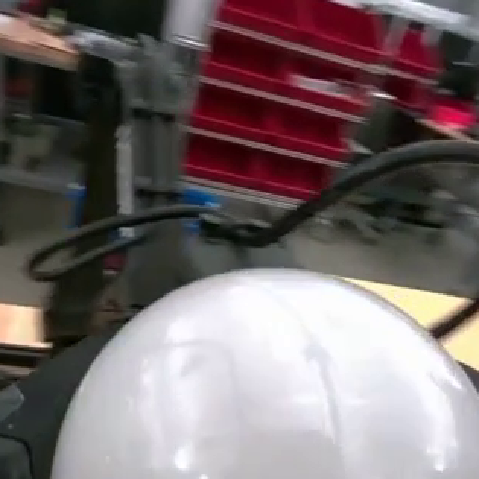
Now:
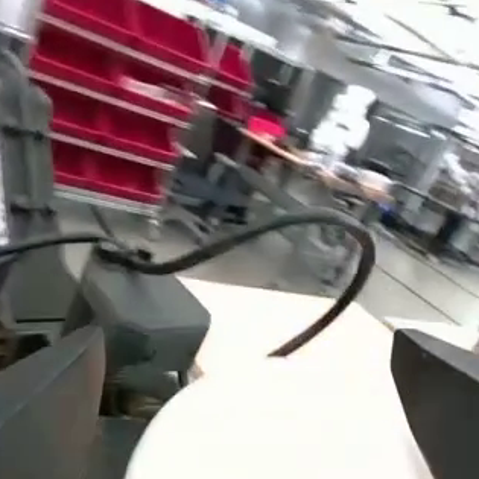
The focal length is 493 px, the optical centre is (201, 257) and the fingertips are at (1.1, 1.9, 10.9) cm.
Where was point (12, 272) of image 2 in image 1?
[133, 255]
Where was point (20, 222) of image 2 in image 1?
[144, 205]
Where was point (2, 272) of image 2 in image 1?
[125, 255]
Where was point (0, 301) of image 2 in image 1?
[121, 283]
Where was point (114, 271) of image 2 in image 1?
[217, 244]
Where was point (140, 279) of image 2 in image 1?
[247, 253]
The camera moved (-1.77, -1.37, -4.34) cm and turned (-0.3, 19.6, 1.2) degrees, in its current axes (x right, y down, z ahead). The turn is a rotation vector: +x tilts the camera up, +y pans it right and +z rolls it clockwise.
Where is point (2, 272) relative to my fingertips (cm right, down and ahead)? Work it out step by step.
Match in image 1: (125, 255)
Lens distortion: small
Corrected for the turn = (125, 255) rotated by (0.3, -19.6, -1.2) degrees = (-65, 256)
Parallax in x = -65 - 2 = -67 px
Pixels from centre = -65 - 201 = -266 px
Depth = (focal length * move right - pixels from centre * move ahead) / parallax = (493 * (-1.77) - (-266) * (-4.34)) / (-67) = (-872.61 - 1154.44) / (-67) = -2027.05 / (-67) = 30.3 cm
Right of the camera ≈ -12.4 cm
Down from the camera ≈ 0.9 cm
From the fingertips = (right, down, depth) - fingertips = (-12.4, 0.9, 30.3) - (1.1, 1.9, 10.9) = (-13.5, -1.0, 19.4) cm
If I closed now, would that point be between the fingertips? no
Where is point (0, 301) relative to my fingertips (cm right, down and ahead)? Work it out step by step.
Match in image 1: (121, 283)
Lens distortion: small
Corrected for the turn = (121, 283) rotated by (0.3, -19.6, -1.2) degrees = (-70, 287)
Parallax in x = -70 - 0 = -70 px
Pixels from centre = -70 - 201 = -271 px
Depth = (focal length * move right - pixels from centre * move ahead) / parallax = (493 * (-1.77) - (-271) * (-4.34)) / (-70) = (-872.61 - 1176.14) / (-70) = -2048.75 / (-70) = 29.3 cm
Right of the camera = (x - centre x) * depth / focal length = (0 - 201) * 29.3 / 493 = -11.9 cm
Down from the camera = (y - centre y) * depth / focal length = (301 - 257) * 29.3 / 493 = 2.6 cm
From the fingertips = (right, down, depth) - fingertips = (-11.9, 2.6, 29.3) - (1.1, 1.9, 10.9) = (-13.0, 0.7, 18.4) cm
If I closed now, would that point be between the fingertips? no
